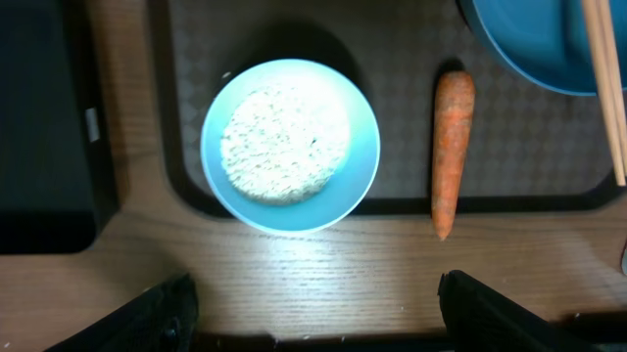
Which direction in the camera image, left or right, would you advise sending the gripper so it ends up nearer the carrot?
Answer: right
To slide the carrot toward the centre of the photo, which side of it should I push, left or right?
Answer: right
